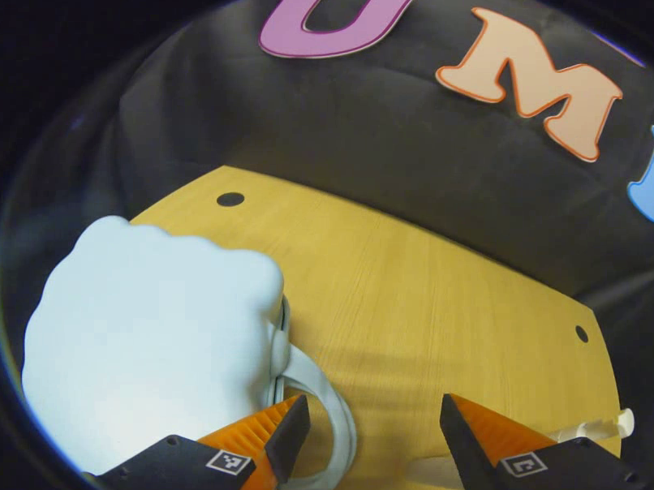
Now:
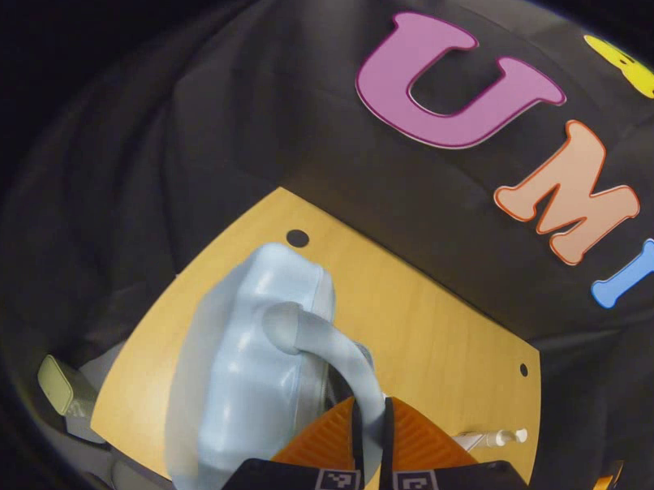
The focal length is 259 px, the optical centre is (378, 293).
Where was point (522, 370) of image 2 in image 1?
[580, 334]
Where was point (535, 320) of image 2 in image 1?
[575, 261]
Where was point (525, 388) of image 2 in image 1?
[589, 357]
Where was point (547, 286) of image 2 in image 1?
[572, 201]
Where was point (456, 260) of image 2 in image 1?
[438, 187]
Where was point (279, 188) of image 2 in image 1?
[221, 167]
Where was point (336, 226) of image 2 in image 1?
[282, 185]
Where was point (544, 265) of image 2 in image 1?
[556, 166]
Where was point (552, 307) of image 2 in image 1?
[591, 235]
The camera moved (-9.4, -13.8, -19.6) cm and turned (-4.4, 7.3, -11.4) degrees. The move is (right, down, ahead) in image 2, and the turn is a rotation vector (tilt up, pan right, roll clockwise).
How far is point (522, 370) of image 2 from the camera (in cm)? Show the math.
In image 1: (580, 334)
Lens distortion: too large to triangulate
Depth by eye ≈ 76.4 cm
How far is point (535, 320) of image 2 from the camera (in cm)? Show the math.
In image 1: (575, 261)
Lens distortion: too large to triangulate
Depth by eye ≈ 72.5 cm
